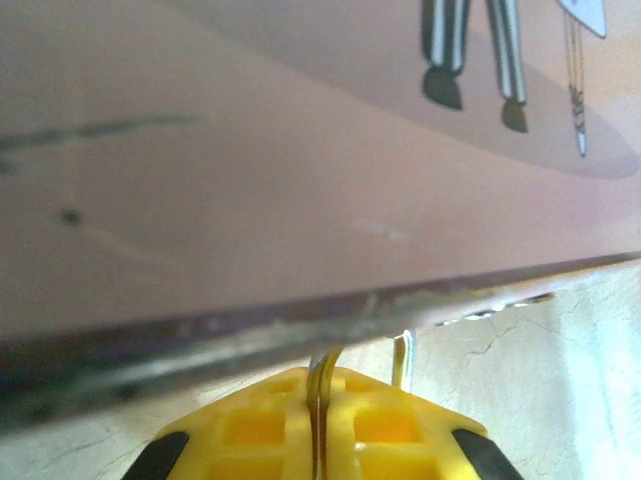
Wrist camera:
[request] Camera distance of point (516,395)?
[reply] 0.226 meters
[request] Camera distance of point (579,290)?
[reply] 0.307 meters
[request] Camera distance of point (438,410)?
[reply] 0.070 meters
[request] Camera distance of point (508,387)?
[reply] 0.220 meters
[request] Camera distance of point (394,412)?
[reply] 0.070 meters
